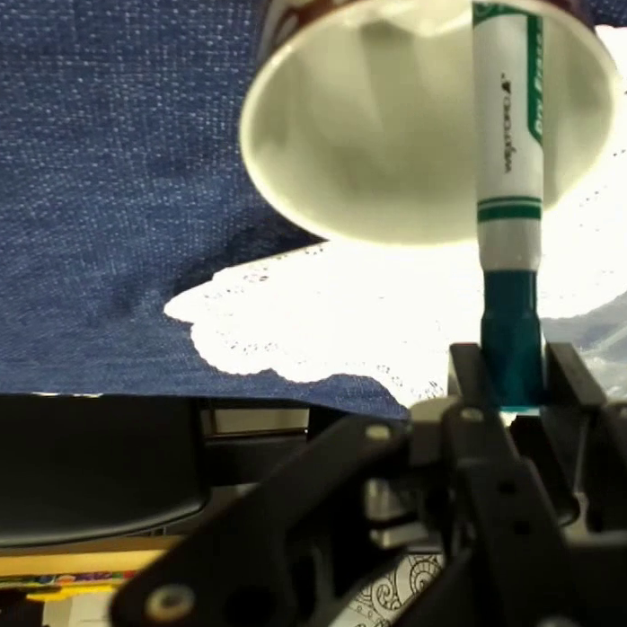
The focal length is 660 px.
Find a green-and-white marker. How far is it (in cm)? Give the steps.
Pixel: (507, 27)
Opposite edges: (478, 206), (542, 206)
Size in pixels = 542 - 478 = 64 px
True size ≈ 1.6 cm
Distance = focal length · true size / size in pixels = 660 · 1.6 / 64 = 16.5 cm
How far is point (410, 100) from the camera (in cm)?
19.5
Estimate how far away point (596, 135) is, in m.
0.177
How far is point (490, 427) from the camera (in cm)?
12.4
